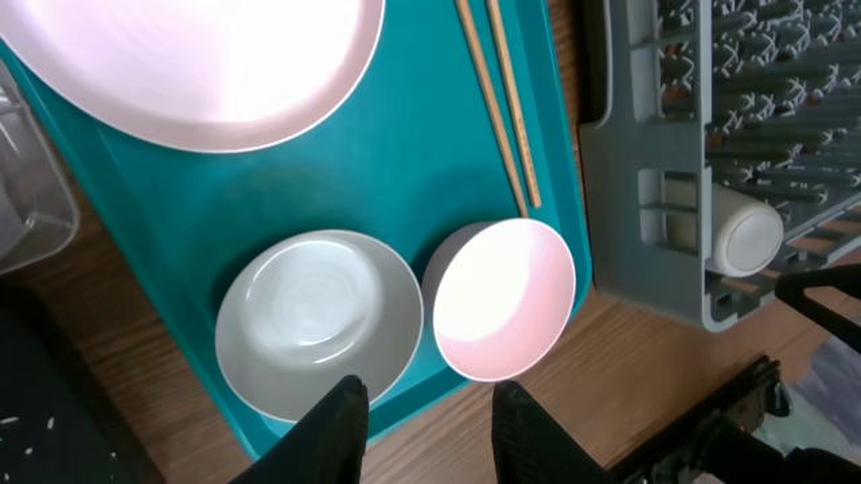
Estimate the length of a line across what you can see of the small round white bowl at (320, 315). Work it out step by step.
Real size ≈ 12.4 cm
Opposite edges: (216, 349), (419, 296)
Apparent size = √((419 - 216)² + (349 - 296)²) = 210 px
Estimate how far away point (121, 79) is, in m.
0.22
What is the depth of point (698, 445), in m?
0.49
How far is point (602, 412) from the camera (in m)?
0.46
